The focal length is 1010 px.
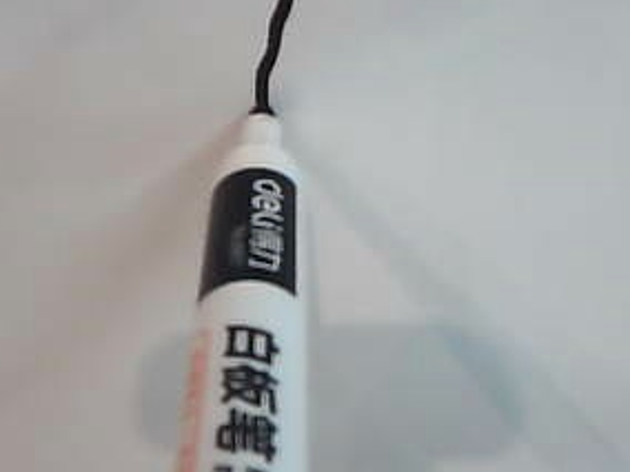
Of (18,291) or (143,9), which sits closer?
(143,9)

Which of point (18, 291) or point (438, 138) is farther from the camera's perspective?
point (18, 291)

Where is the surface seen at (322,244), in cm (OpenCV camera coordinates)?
(0.1, 0.2, 19.2)

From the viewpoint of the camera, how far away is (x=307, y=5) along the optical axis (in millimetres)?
164

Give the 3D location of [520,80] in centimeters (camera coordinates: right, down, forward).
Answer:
(3.2, -2.4, 15.6)

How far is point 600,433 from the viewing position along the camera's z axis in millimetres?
190

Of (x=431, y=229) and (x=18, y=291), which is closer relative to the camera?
(x=431, y=229)

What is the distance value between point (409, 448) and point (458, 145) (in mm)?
77

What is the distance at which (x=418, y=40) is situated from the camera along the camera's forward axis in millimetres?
159

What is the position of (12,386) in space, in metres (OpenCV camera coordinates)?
(-0.079, 0.040, 0.266)

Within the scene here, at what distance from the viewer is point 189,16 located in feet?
0.574

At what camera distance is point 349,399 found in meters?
0.214

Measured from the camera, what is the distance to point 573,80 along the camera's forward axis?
0.152 meters

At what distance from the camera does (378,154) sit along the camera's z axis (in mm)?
175

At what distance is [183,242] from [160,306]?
0.069 feet

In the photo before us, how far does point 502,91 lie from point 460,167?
0.016 metres

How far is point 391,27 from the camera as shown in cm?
16.0

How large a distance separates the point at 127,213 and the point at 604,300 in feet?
0.318

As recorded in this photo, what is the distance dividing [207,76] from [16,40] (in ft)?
0.135

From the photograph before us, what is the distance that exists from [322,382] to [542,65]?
9.0 cm

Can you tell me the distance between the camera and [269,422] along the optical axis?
0.378 ft
